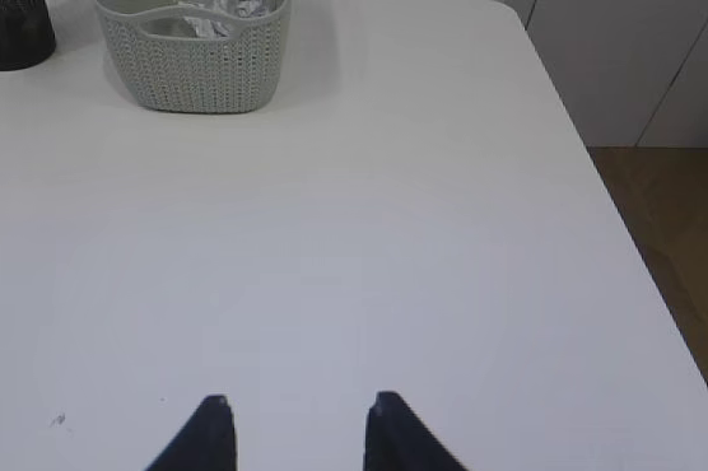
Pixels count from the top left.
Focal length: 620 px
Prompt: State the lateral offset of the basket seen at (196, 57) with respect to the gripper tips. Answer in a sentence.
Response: The off-center distance of the basket seen at (196, 57) from the gripper centerline is 6.9 cm left.

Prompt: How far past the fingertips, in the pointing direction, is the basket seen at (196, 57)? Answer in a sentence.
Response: Depth-wise, along the approach, the basket seen at (196, 57) lies in front of the fingers by 41.4 cm.

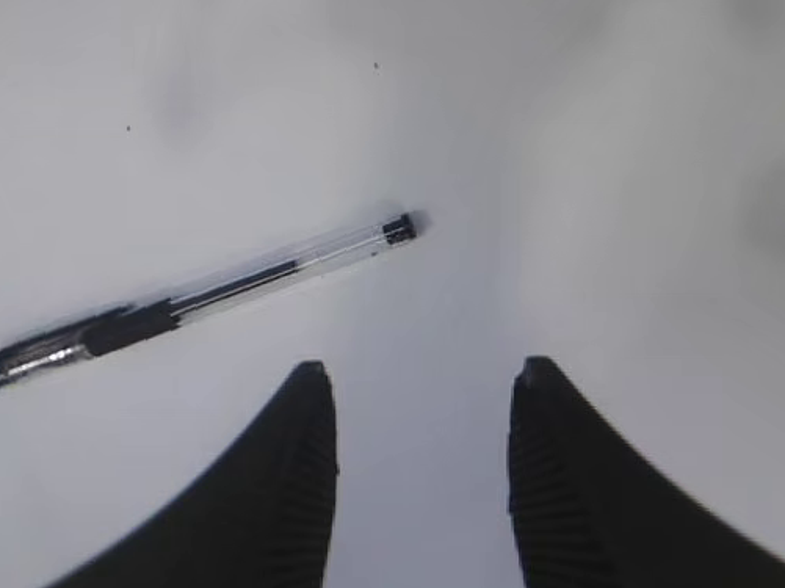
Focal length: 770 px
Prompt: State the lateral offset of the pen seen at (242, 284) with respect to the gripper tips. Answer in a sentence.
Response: The off-center distance of the pen seen at (242, 284) from the gripper centerline is 5.4 cm left.

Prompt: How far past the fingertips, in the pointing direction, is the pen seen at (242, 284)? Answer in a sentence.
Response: Depth-wise, along the approach, the pen seen at (242, 284) lies in front of the fingers by 11.8 cm.

